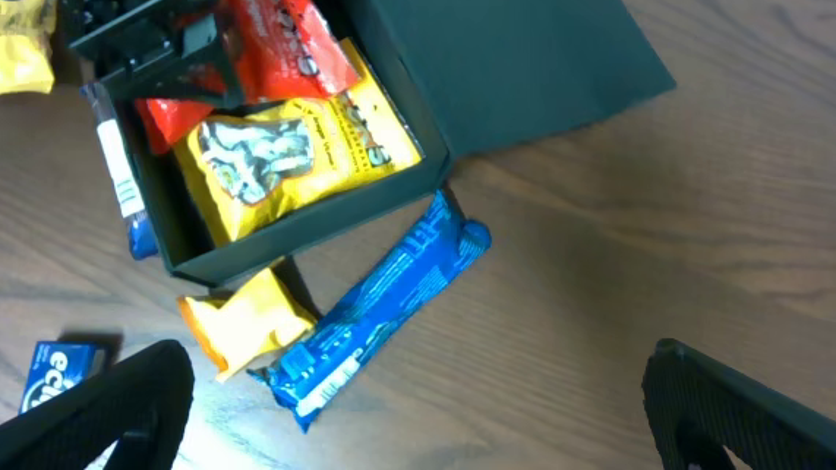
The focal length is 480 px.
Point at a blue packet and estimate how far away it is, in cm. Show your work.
Location: (447, 242)
Edges: (278, 402), (465, 221)
Size in the image = √((465 − 278)² + (402 − 221)²) = 260 px
True size ≈ 17.0 cm
Depth = focal length × true size ÷ size in the image = 480 × 17.0 ÷ 260 = 31.4 cm
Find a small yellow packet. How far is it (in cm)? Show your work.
Location: (248, 325)
Edges: (198, 342), (287, 294)
Size in the image = √((287 − 198)² + (342 − 294)²) = 101 px
True size ≈ 6.5 cm
Depth = focal length × true size ÷ size in the image = 480 × 6.5 ÷ 101 = 30.9 cm
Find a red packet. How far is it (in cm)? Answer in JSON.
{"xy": [293, 65], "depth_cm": 32.9}
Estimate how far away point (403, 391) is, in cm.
33.2
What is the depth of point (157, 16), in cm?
22.8
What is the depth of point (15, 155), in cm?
35.2
